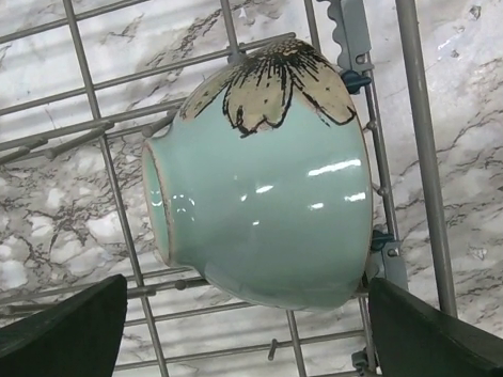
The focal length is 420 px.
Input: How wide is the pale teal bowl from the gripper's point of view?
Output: 8.0cm.
